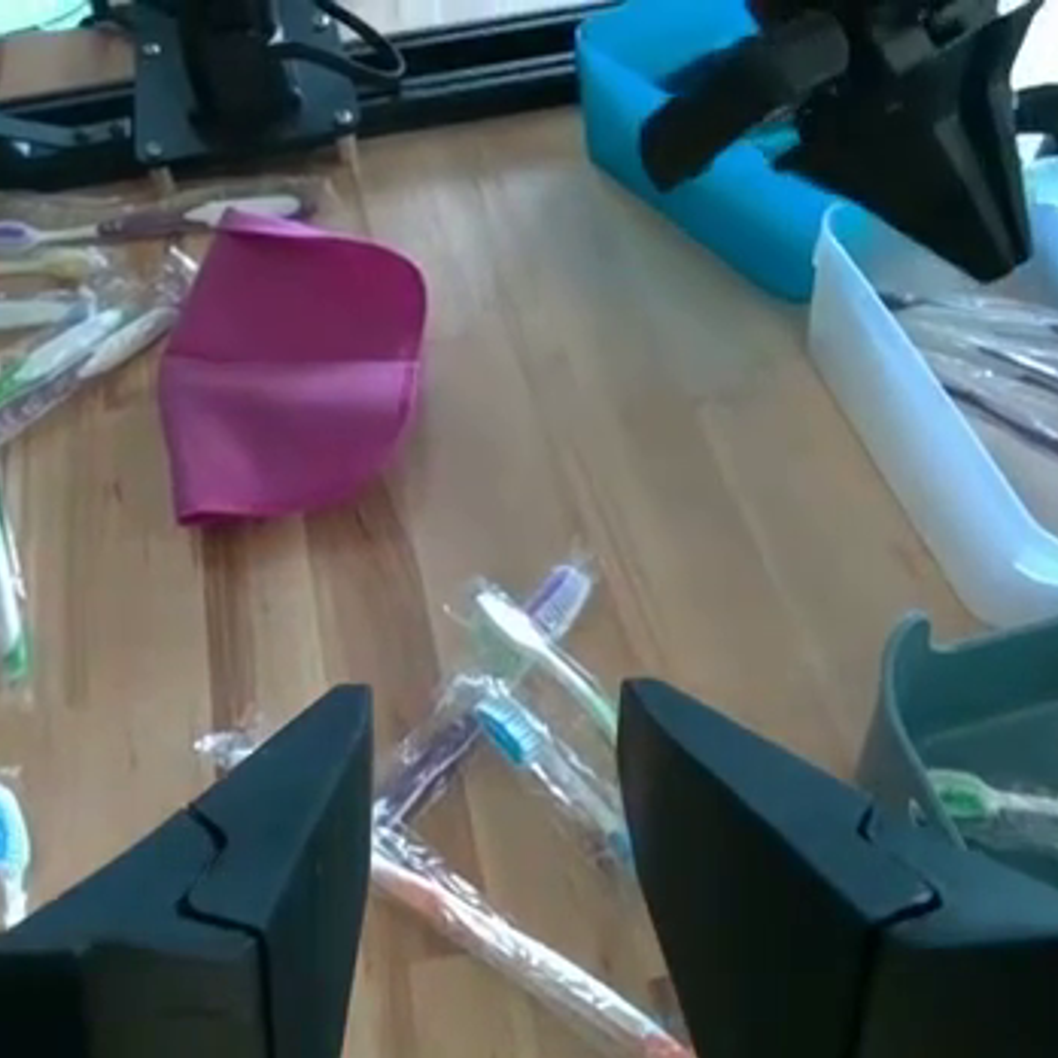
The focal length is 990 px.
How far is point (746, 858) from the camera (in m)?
0.074
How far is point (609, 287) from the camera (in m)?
0.487
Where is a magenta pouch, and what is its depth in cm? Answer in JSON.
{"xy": [293, 363], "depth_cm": 44.8}
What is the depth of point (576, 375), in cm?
45.5
